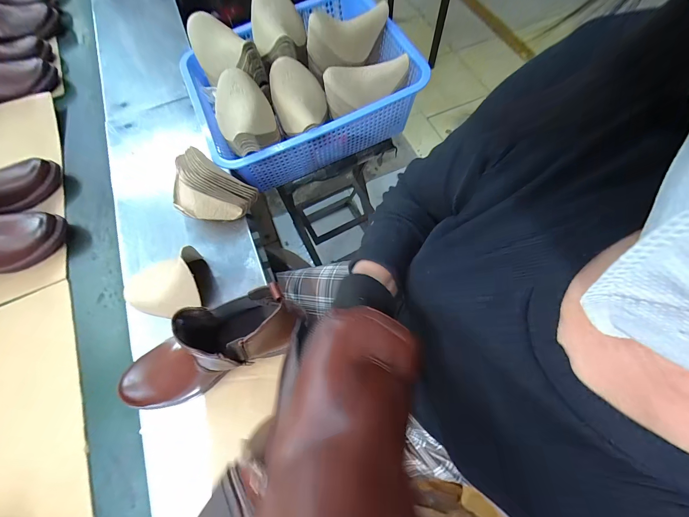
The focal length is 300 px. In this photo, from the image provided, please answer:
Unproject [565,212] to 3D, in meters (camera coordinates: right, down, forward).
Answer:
(0.124, -0.026, 0.168)

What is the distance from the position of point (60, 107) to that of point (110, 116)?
0.20 m

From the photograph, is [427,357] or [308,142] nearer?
[427,357]

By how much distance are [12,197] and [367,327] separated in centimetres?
77.3

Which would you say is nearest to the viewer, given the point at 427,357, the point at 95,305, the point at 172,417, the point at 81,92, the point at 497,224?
the point at 497,224

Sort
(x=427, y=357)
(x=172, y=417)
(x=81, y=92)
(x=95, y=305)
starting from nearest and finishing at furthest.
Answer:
(x=427, y=357) → (x=172, y=417) → (x=95, y=305) → (x=81, y=92)

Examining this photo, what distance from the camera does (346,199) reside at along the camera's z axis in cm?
135.8

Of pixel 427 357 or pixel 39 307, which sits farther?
pixel 39 307

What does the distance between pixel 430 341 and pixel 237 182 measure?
43.1 cm

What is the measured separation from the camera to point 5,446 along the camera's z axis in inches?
17.82

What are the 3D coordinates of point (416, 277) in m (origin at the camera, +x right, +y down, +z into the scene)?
(0.066, 0.017, 0.277)

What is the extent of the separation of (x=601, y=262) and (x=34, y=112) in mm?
1036

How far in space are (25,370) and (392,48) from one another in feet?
2.99

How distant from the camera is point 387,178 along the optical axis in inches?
57.00

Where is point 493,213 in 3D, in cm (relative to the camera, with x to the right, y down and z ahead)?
(10.1, -3.1, 20.3)

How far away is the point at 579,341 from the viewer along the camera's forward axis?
16.9 cm

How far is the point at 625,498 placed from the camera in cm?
15.4

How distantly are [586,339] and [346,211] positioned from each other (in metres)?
1.25

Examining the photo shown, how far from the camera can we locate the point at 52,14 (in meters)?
0.80

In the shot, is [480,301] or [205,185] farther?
[205,185]

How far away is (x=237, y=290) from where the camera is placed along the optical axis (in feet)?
1.68

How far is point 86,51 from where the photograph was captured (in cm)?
81.4

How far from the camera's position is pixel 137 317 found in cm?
48.9
